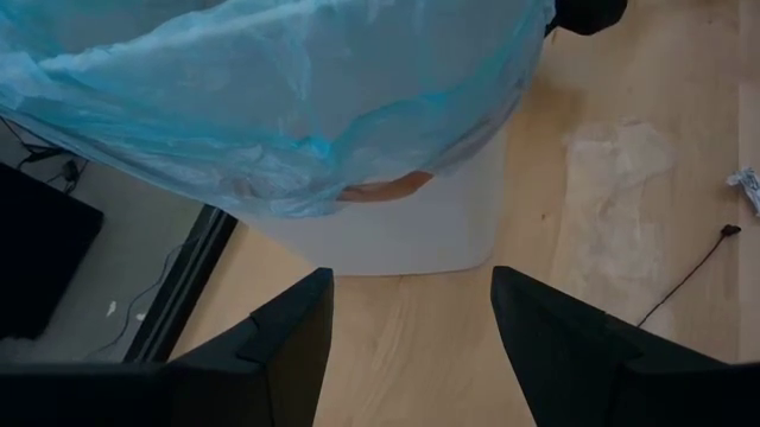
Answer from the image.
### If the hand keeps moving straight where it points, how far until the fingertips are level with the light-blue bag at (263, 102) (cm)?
3.6

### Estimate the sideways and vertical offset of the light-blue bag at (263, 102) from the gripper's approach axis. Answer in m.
left: 0.050 and up: 0.047

